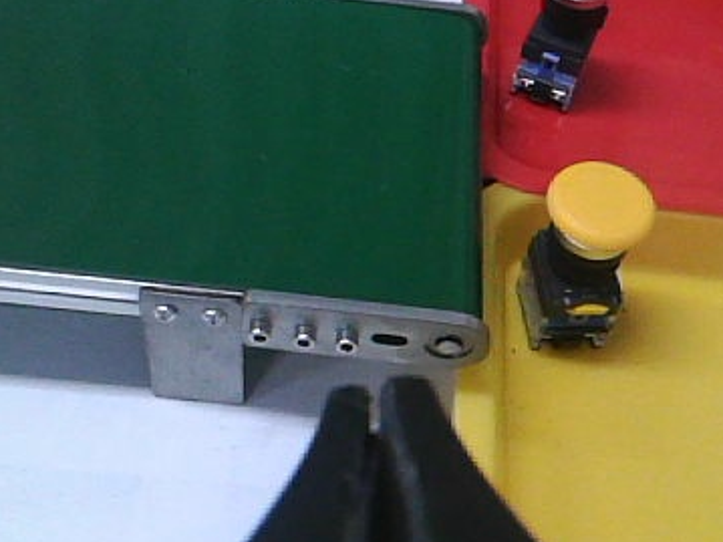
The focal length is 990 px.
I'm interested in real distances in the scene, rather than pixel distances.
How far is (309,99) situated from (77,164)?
8.8 centimetres

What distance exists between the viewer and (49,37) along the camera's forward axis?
377mm

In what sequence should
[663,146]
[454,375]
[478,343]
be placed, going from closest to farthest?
1. [478,343]
2. [454,375]
3. [663,146]

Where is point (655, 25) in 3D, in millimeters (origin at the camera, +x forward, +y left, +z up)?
(518, -156, 130)

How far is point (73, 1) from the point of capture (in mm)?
389

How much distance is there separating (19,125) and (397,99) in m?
0.138

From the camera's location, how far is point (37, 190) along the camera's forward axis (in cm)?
33.5

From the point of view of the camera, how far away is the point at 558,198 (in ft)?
1.131

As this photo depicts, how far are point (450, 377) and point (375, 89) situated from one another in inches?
4.43

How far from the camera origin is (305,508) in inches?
3.39

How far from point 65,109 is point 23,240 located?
0.059m

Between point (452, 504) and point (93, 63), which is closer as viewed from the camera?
point (452, 504)

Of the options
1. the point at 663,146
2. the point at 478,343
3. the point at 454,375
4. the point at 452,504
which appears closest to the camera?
the point at 452,504

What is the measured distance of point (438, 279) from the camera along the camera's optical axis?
0.329 metres

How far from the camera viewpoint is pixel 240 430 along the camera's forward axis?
14.50 inches

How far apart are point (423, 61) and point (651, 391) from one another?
15.6 cm

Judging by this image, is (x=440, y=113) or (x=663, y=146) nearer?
(x=440, y=113)

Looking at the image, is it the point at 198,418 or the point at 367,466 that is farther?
the point at 198,418

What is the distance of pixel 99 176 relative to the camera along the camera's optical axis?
0.341 m

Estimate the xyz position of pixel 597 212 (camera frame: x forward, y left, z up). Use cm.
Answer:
(34.1, -8.1, 2.0)

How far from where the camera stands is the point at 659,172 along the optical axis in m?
0.454

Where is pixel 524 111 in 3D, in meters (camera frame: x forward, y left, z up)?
(0.472, -0.079, 0.077)

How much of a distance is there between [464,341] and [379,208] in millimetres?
56
